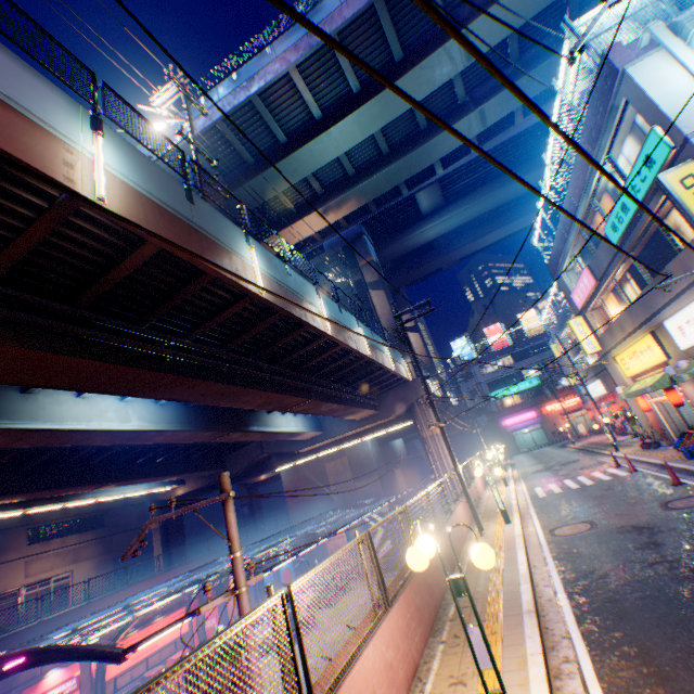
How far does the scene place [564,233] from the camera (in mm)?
19328

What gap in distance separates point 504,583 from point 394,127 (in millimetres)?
26615

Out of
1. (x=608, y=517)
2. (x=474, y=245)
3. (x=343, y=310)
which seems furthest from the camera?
(x=474, y=245)

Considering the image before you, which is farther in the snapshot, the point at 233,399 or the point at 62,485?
the point at 62,485

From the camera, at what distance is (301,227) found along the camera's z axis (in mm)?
28672

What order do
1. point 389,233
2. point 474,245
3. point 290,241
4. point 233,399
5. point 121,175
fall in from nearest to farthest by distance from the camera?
point 121,175
point 233,399
point 290,241
point 389,233
point 474,245

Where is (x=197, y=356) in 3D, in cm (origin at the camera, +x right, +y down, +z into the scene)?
(-540, 33, 1258)

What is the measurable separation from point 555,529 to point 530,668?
7.87 meters

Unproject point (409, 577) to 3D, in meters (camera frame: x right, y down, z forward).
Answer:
(1.21, 4.47, 6.73)

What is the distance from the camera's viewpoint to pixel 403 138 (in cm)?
2562

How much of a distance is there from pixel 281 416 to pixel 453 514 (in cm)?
1592

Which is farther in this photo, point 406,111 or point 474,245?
point 474,245

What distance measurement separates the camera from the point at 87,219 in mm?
7402

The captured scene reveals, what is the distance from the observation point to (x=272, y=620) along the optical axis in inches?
146

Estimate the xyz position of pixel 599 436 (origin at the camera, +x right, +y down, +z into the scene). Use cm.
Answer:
(2650, 940, 3647)

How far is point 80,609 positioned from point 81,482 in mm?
7235

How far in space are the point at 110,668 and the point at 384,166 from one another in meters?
36.9

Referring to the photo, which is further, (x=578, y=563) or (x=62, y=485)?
(x=62, y=485)

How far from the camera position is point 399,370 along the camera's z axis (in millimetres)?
26703

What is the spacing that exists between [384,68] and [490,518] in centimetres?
2499

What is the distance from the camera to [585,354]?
22.0m

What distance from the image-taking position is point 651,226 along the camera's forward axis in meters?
12.8

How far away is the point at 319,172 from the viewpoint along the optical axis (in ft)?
86.2
